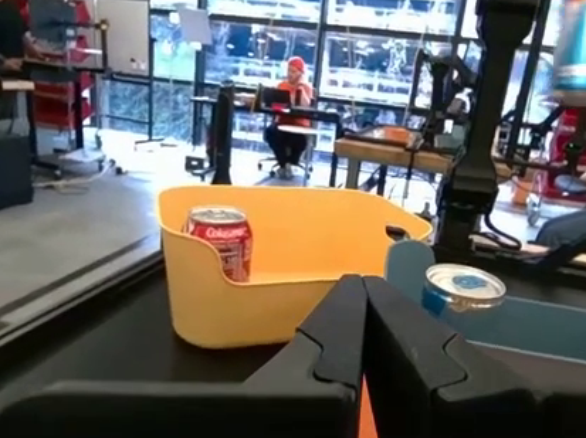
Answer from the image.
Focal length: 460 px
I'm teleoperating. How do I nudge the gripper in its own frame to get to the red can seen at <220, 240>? left 10.0 centimeters, then down 10.4 centimeters, then forward 28.5 centimeters
